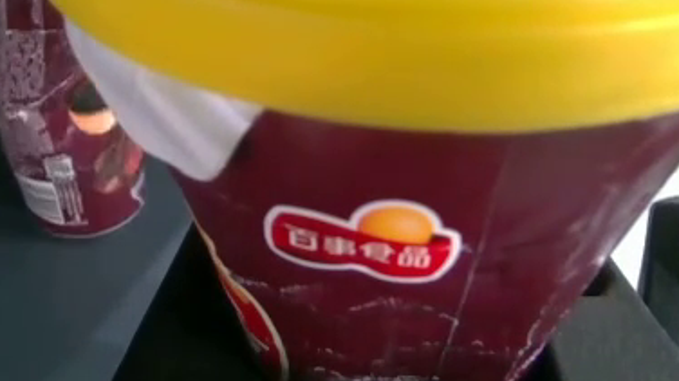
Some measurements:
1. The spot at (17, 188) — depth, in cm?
About 33.4 cm
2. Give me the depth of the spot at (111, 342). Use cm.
About 29.5 cm
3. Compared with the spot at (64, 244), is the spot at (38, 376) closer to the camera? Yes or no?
Yes
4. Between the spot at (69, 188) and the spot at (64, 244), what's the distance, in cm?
About 5.0 cm
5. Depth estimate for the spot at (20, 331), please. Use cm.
About 28.6 cm
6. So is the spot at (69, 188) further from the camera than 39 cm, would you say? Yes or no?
No
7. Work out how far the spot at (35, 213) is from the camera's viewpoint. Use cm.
About 30.4 cm
